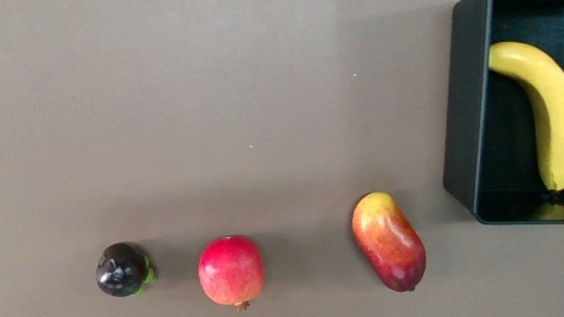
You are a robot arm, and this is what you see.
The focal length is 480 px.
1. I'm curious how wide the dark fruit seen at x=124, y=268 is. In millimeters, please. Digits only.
72
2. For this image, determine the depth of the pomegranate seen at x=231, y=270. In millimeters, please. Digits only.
531
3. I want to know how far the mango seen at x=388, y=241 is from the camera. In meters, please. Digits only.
0.53
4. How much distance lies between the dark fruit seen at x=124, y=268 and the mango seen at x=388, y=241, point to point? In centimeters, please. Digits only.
30
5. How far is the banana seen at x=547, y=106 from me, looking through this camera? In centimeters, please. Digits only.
52
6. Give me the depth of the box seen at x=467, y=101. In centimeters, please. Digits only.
49
